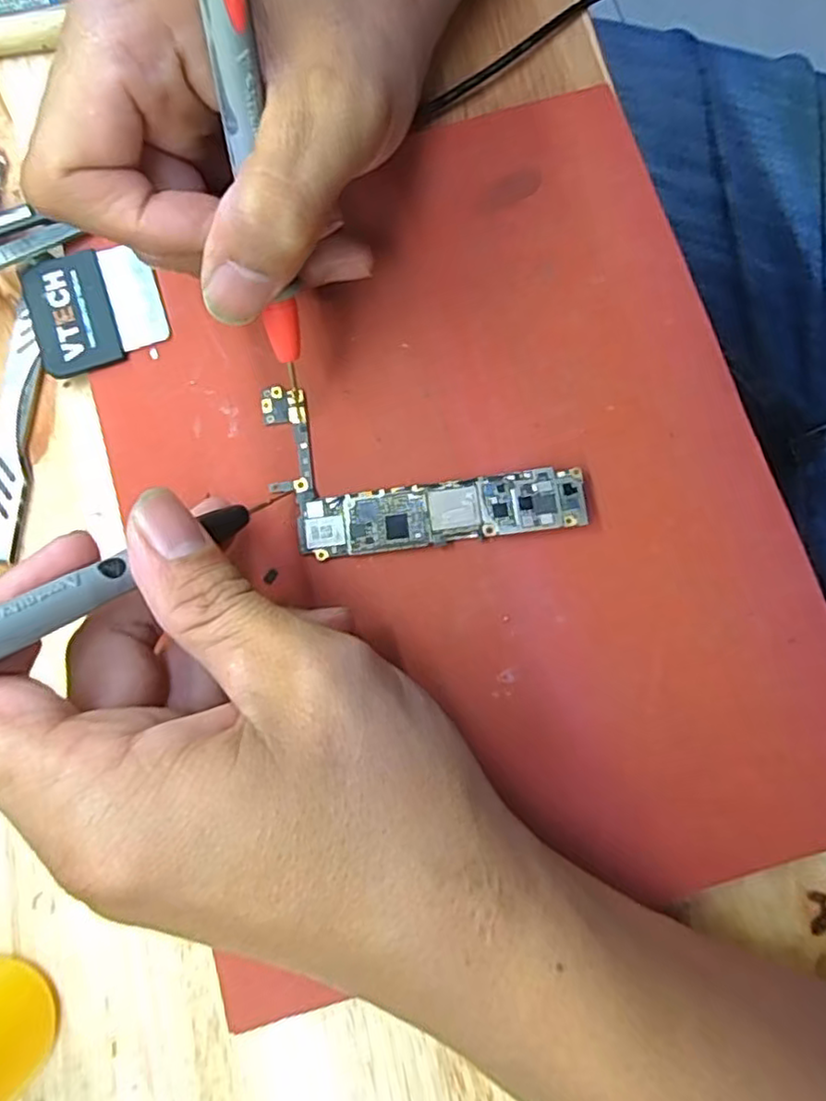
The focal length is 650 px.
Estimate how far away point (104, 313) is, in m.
0.206
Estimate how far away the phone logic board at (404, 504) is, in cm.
19.8
